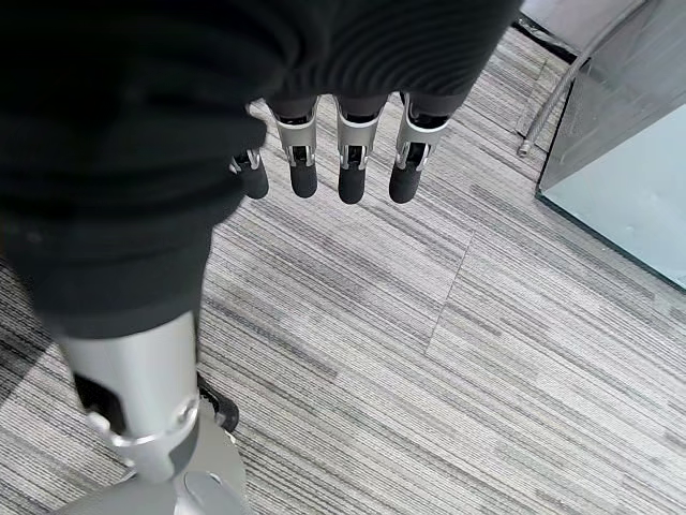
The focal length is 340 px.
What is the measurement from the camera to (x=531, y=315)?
2.126 feet

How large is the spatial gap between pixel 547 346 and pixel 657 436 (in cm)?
26.8

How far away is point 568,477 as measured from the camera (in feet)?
1.88

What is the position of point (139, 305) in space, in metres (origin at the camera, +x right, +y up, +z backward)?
(-0.041, -0.007, -0.074)

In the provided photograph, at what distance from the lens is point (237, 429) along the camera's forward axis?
1.664 ft

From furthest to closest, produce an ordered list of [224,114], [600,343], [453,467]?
[600,343] → [453,467] → [224,114]

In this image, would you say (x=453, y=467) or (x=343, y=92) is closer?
(x=343, y=92)

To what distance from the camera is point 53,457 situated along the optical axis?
1.497ft

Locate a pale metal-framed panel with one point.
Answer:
(621,138)

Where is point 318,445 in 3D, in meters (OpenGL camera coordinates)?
(-0.013, -0.265, -0.519)

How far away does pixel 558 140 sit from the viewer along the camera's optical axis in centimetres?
75.4

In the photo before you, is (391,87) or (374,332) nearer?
(391,87)

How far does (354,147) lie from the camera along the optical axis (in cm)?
15.2

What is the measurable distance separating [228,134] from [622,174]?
756 mm

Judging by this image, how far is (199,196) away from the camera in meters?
0.07

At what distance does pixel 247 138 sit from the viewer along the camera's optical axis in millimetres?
68

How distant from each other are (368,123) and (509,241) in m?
0.65

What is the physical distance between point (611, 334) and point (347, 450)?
1.872 ft
